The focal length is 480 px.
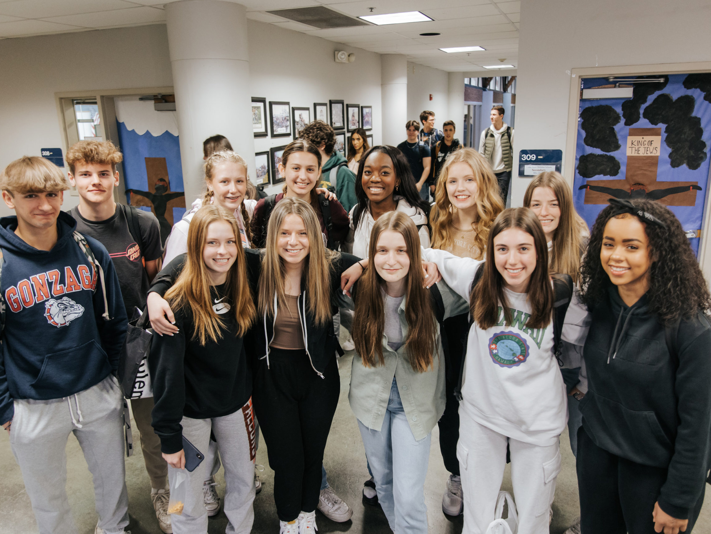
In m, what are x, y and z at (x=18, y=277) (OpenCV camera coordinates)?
(-1.22, 0.04, 1.76)

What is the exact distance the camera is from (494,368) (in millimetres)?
1740

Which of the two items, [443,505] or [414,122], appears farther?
[414,122]

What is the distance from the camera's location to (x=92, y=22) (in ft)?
15.2

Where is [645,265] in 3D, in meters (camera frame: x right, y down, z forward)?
(0.89, 0.00, 1.48)

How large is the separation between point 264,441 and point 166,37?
403 centimetres

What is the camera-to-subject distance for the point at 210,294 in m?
1.84

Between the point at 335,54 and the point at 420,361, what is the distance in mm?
6313

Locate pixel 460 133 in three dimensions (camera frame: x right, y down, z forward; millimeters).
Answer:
(3134, -3976, 14455)

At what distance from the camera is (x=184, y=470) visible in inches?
75.2

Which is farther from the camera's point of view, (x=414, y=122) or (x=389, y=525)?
(x=414, y=122)

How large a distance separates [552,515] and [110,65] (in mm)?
5585

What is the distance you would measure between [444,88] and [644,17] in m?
10.5

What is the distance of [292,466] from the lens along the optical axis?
80.0 inches

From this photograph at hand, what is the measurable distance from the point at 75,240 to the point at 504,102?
19.7 metres

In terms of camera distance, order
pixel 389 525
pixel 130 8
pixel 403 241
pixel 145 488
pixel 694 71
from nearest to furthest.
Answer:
pixel 403 241 < pixel 389 525 < pixel 145 488 < pixel 694 71 < pixel 130 8

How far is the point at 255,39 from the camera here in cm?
523

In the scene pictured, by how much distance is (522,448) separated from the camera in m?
1.74

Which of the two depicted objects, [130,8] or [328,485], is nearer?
[328,485]

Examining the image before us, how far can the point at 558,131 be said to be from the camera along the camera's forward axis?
143 inches

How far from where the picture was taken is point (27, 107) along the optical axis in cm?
564

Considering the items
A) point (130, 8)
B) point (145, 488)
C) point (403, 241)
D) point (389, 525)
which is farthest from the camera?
point (130, 8)

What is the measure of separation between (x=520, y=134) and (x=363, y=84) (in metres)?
5.10
